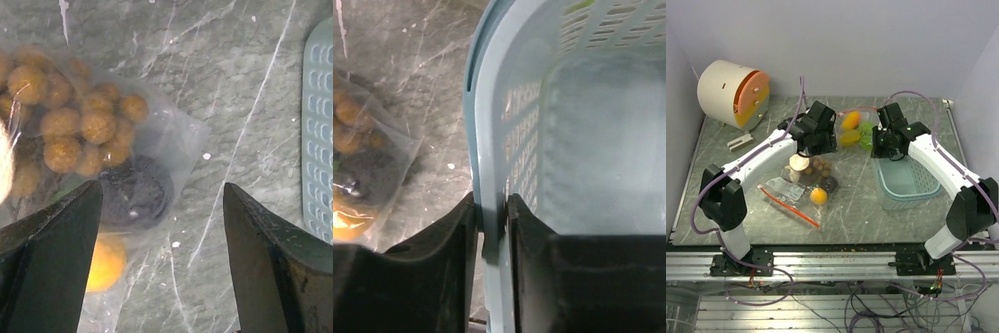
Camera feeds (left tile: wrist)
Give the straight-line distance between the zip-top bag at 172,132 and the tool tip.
Approx. 17.0 cm

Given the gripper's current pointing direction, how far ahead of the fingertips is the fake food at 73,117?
Approx. 6.5 cm

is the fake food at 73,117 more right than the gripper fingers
No

